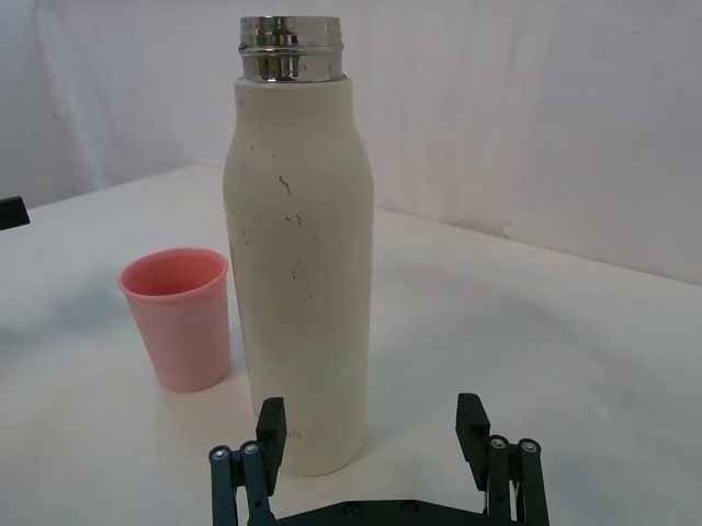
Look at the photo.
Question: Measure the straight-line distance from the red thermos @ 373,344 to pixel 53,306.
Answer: not in view

Question: Depth to the thermos, please.
Answer: 18.1 cm

